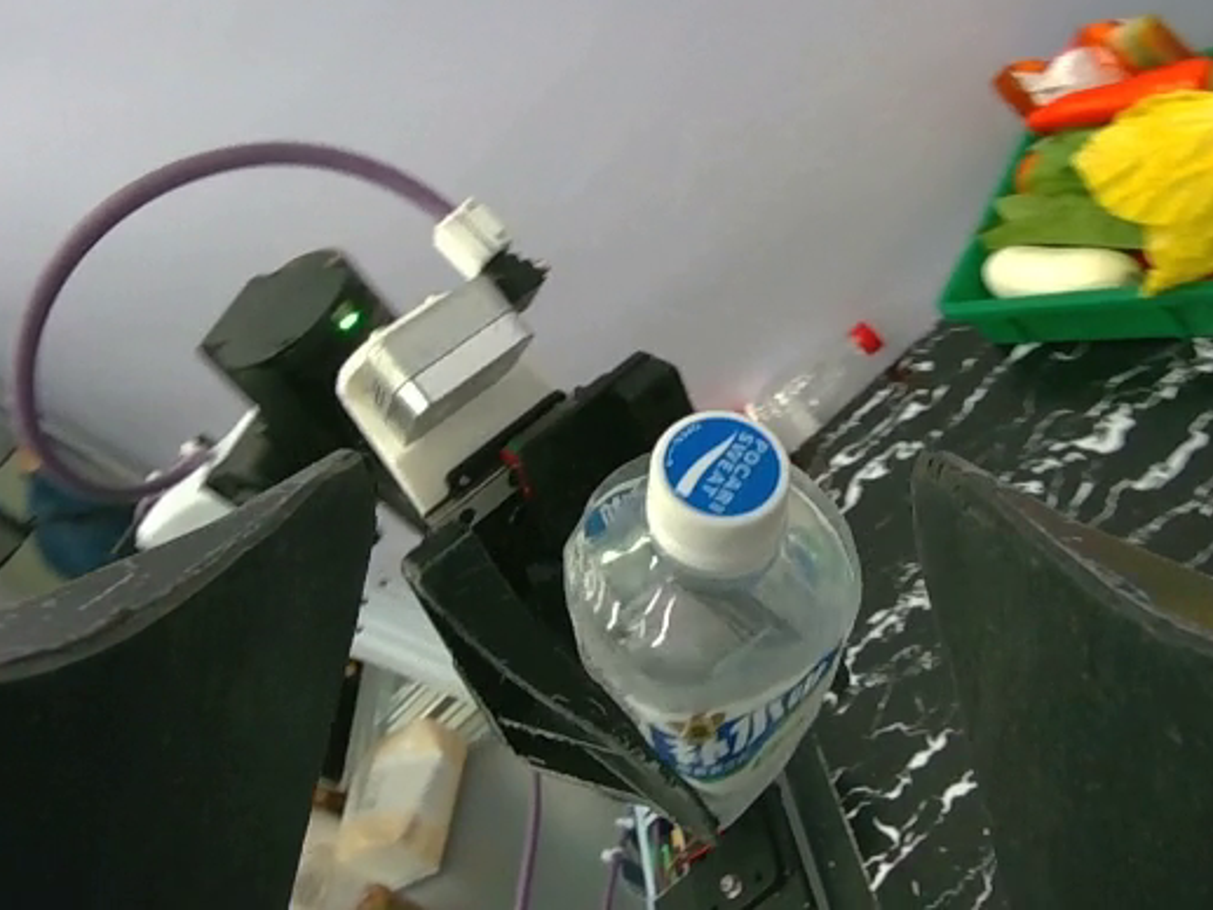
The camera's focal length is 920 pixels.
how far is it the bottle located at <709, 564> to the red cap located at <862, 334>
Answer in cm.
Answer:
Looks like 68.5 cm.
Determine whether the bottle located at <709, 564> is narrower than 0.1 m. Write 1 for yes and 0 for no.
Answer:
1
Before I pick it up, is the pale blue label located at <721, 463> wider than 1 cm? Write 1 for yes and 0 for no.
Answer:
1
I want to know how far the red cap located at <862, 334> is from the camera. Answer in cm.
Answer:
85.3 cm.
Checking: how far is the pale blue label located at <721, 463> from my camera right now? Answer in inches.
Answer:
Maybe 7.6 in.
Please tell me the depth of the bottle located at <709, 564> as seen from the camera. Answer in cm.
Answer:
Somewhere near 19.4 cm.
